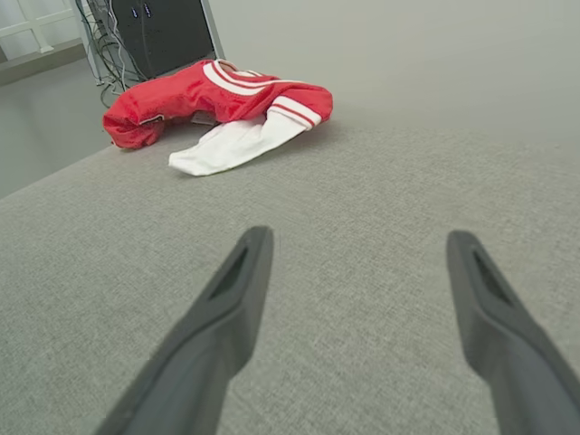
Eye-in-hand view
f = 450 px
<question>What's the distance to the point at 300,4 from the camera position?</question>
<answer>854 mm</answer>
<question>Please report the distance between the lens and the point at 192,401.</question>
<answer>69 mm</answer>
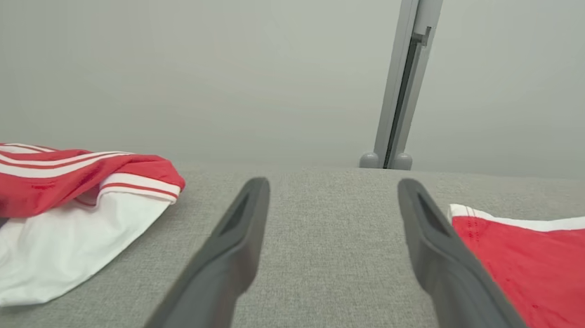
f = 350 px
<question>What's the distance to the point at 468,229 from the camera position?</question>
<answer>238 mm</answer>
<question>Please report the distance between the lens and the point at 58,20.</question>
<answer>608 mm</answer>
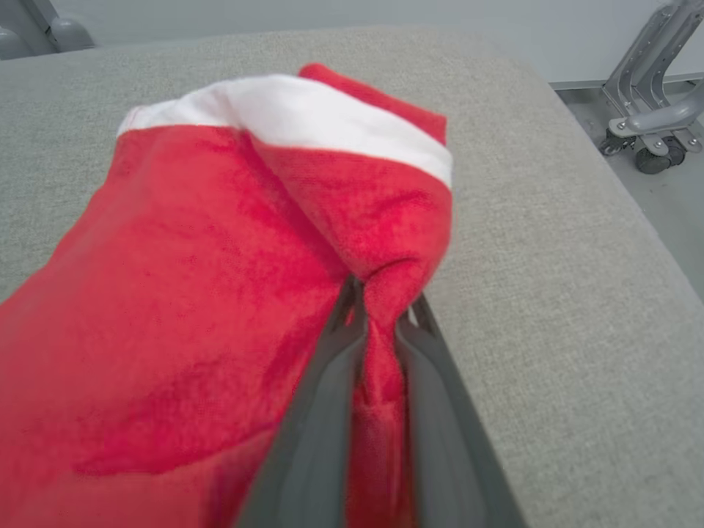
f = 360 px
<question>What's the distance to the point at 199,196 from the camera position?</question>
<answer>145 mm</answer>
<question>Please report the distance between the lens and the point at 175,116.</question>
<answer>158 mm</answer>
